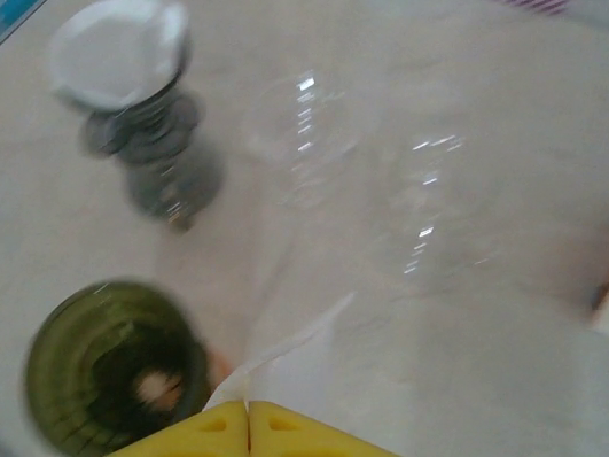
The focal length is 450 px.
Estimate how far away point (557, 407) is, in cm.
36.1
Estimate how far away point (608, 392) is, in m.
0.361
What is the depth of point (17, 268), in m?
0.481
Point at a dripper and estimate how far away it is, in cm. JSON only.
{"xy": [119, 62], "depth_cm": 32.3}
